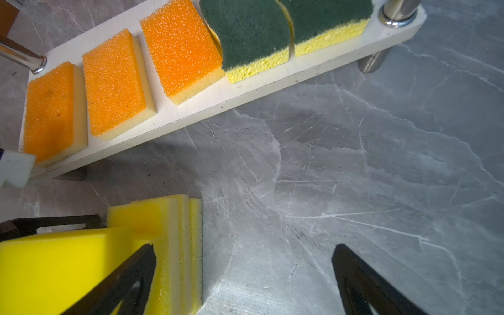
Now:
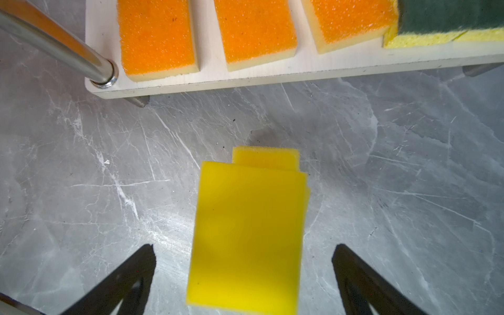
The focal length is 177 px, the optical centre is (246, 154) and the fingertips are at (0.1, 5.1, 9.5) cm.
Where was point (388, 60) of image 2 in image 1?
[237, 92]
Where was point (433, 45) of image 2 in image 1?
[275, 66]
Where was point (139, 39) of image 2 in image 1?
[36, 136]
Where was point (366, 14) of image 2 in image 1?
[197, 64]
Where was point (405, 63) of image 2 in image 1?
[253, 90]
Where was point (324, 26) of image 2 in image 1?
[163, 84]
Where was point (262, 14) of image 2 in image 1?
[118, 91]
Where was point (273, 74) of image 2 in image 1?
[142, 133]
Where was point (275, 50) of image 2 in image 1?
[128, 116]
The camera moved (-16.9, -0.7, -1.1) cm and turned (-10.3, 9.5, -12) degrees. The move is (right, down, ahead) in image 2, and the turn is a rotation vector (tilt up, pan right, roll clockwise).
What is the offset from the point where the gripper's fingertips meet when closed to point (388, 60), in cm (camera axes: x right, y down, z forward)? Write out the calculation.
In image 1: (237, 92)
Lens distortion: small
Corrected for the turn = (237, 92) rotated by (10.3, -9.5, 12) degrees = (223, 48)
Disparity in x = 223 - 388 = -165 px
Pixels from centre = 223 - 246 = -23 px
Depth = (focal length · move right - pixels from centre · move ahead) / disparity = (177 · (-16.9) - (-23) · (-1.1)) / (-165) = (-2991.3 - 25.3) / (-165) = -3016.6 / (-165) = 18.3 cm
Right of the camera ≈ 14.8 cm
Down from the camera ≈ -9.1 cm
From the fingertips = (right, down, depth) - fingertips = (14.8, -9.1, 18.3) - (0.1, 5.1, 9.5) = (14.7, -14.2, 8.8) cm
Would closing now pinch that exact spot? no
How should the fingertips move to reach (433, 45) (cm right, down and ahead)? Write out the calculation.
In image 1: (275, 66)
Lens distortion: small
Corrected for the turn = (275, 66) rotated by (10.3, -9.5, 12) degrees = (270, 31)
Disparity in x = 270 - 433 = -163 px
Pixels from centre = 270 - 246 = 24 px
Depth = (focal length · move right - pixels from centre · move ahead) / disparity = (177 · (-16.9) - 24 · (-1.1)) / (-163) = (-2991.3 - (-26.4)) / (-163) = -2964.9 / (-163) = 18.2 cm
Right of the camera ≈ 19.3 cm
Down from the camera ≈ -10.5 cm
From the fingertips = (right, down, depth) - fingertips = (19.3, -10.5, 18.2) - (0.1, 5.1, 9.5) = (19.2, -15.6, 8.7) cm
Would closing now pinch that exact spot? no
